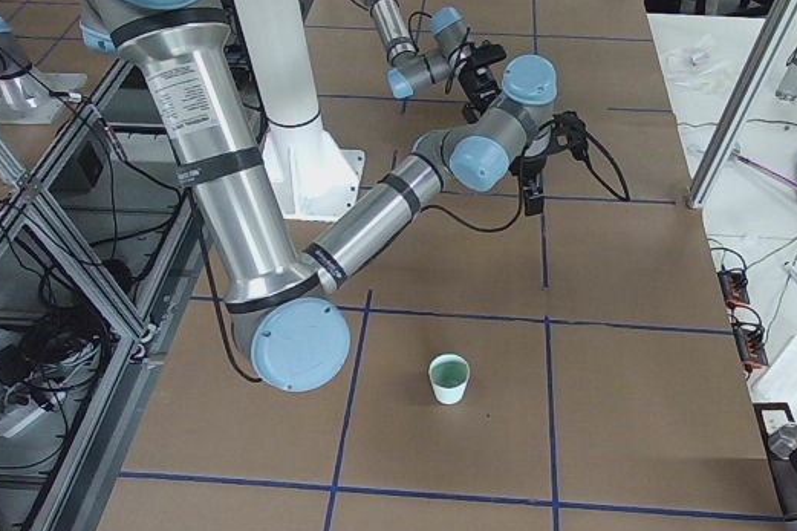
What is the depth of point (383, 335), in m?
1.219
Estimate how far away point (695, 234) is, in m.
1.396
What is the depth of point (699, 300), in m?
1.274
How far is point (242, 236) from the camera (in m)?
0.631
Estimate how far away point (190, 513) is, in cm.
100.2
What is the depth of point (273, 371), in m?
0.648
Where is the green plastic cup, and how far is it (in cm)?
(448, 372), 112.5 cm
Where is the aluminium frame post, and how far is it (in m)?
(790, 0), 1.020 m
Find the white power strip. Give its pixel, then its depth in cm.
(8, 424), 186.7 cm
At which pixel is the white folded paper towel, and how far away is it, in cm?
(791, 377), 126.2 cm
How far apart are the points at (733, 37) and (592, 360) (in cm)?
168.1
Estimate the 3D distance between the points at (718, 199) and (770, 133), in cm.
40.2
